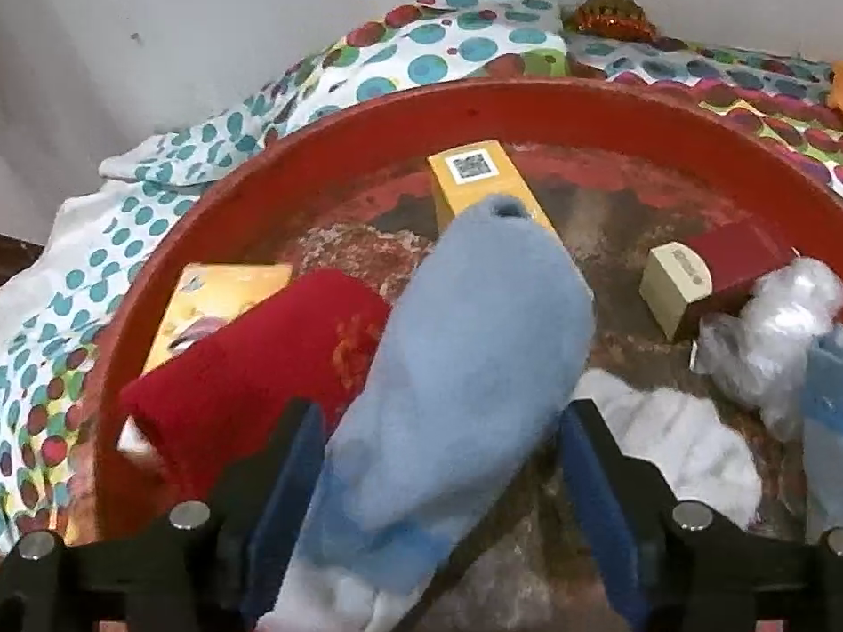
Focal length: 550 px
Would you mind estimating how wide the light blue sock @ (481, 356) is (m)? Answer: Looks like 0.042 meters.
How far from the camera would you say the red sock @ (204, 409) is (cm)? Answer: Looks like 12.0 centimeters.
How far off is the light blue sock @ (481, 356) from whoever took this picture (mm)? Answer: That's 115 millimeters.
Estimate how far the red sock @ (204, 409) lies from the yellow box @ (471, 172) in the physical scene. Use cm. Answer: Estimated: 12.9 centimeters.
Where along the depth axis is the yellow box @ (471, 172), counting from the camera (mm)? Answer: Somewhere near 204 millimeters.
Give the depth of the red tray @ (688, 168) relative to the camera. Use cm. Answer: Roughly 25.8 centimeters from the viewpoint.
